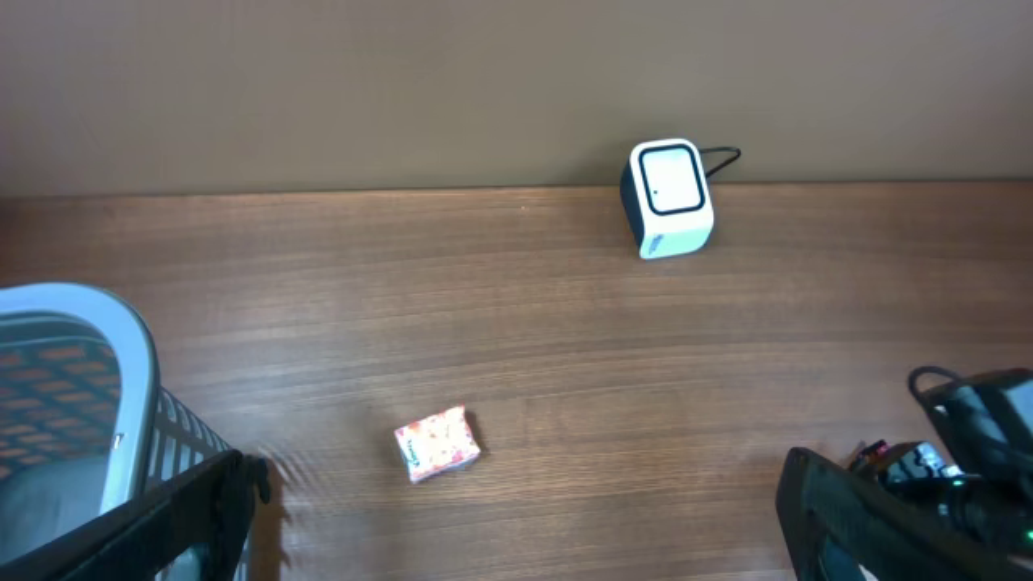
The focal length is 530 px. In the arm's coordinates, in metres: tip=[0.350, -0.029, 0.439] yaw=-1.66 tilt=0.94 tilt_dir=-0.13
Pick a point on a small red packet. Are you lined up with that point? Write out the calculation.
Small red packet: pixel (436, 438)
Where the gripper would land if it went straight down: (489, 549)
Error right in the picture ≈ -0.055 m
Error up in the picture ≈ 0.097 m
Picture right, in the arm's axes = (cos(yaw), sin(yaw)) = (cos(-1.66), sin(-1.66)) = (-0.089, -0.996)
Picture up, in the arm's axes = (-sin(yaw), cos(yaw)) = (0.996, -0.089)
Move = error right × picture right + error up × picture up = -0.055 × (-0.089, -0.996) + 0.097 × (0.996, -0.089) = (0.102, 0.046) m
Goal = tip + move = (0.350, -0.029) + (0.102, 0.046) = (0.452, 0.017) m
Distance to move = √(0.102² + 0.046²) = 0.112 m
Lined up (within 0.02 m)? 0.112 ≥ 0.02, so no
